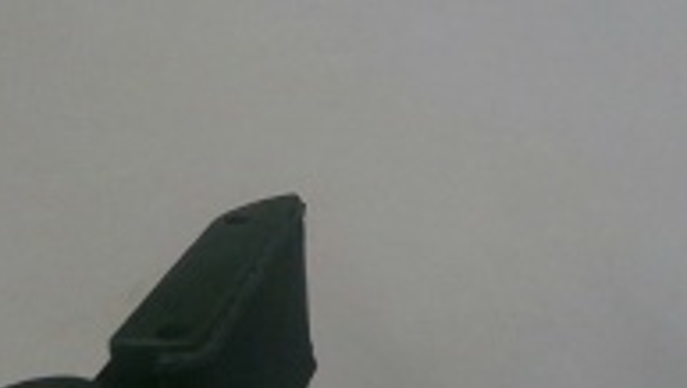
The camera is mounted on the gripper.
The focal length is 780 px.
Q1. which one closer to camera, point (585,386) or point (386,69)?
(a) point (386,69)
(b) point (585,386)
A1. (b) point (585,386)

Q2. quick q: point (581,194) under 10 cm from the cam?
(a) No
(b) Yes
A2. (a) No

Q3. How much distance separates the camera from point (421,183)?
(a) 4.9 cm
(b) 42.9 cm
(c) 10.0 cm
(d) 20.8 cm
A3. (d) 20.8 cm

Q4. What depth would a depth sensor at the camera report for point (371,293)?
(a) 18.2 cm
(b) 38.0 cm
(c) 4.2 cm
(d) 8.8 cm
A4. (a) 18.2 cm

